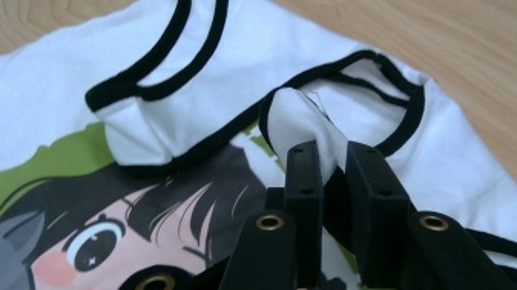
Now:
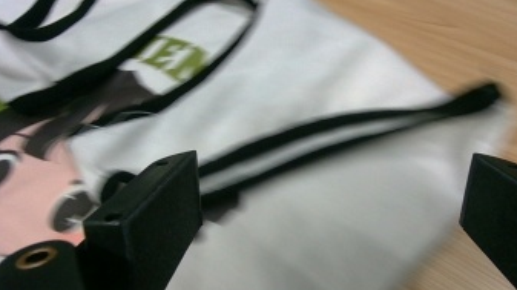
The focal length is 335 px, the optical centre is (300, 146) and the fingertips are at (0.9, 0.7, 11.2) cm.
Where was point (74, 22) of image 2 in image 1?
[190, 77]
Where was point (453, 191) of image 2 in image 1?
out of view
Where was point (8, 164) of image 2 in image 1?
[112, 237]
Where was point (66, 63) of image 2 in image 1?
[182, 128]
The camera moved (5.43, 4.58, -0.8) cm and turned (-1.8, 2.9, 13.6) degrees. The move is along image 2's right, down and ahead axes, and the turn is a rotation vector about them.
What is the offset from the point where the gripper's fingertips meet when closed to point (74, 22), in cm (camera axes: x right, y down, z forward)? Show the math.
In image 1: (190, 77)
Lens distortion: small
Without the rotation = (190, 77) rotated by (1.8, -2.9, -13.6) degrees = (155, 95)
Shift in x = 155 − 74 = 81 px
Pixels from centre = 155 − 300 = -145 px
Depth = (focal length × move right − pixels from centre × move ahead) ÷ shift = (335 × 5.43 − (-145) × (-0.8)) ÷ 81 = (1819.05 − 116) ÷ 81 = 1703.05 ÷ 81 = 21.0 cm
Right of the camera ≈ -14.3 cm
Down from the camera ≈ -7.9 cm
Offset = (right, down, depth) − fingertips = (-14.3, -7.9, 21.0) − (0.9, 0.7, 11.2) = (-15.2, -8.6, 9.8) cm
Would closing now pinch that exact spot? no
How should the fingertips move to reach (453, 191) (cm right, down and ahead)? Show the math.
In image 1: out of view, so can't triangulate
Depth ≈ 13.7 cm
Right of the camera = (x − centre x) × depth ÷ focal length = (453 − 300) × 13.7 ÷ 335 = 6.3 cm
Down from the camera = (y − centre y) × depth ÷ focal length = (191 − 146) × 13.7 ÷ 335 = 1.8 cm
Offset = (right, down, depth) − fingertips = (6.3, 1.8, 13.7) − (0.9, 0.7, 11.2) = (5.4, 1.1, 2.5) cm
Would closing now pinch that exact spot? no
